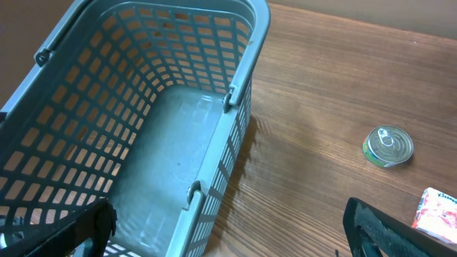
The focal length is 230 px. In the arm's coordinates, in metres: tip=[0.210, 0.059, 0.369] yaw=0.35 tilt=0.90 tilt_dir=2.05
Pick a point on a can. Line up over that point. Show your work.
Can: at (388, 146)
Where the gripper would land: (261, 229)
Error right in the image ≈ 0.244 m
Error up in the image ≈ 0.142 m
Image right, in the arm's axes = (cos(yaw), sin(yaw)) = (cos(0.35), sin(0.35)) = (0.939, 0.343)
Image up, in the arm's axes = (-sin(yaw), cos(yaw)) = (-0.343, 0.939)
Move = error right × image right + error up × image up = 0.244 × (0.939, 0.343) + 0.142 × (-0.343, 0.939) = (0.180, 0.217) m
New position = tip + move = (0.210, 0.059) + (0.180, 0.217) = (0.390, 0.276) m
Length of the move = √(0.180² + 0.217²) = 0.282 m
Already lined up (within 0.02 m)? 0.282 ≥ 0.02, so no
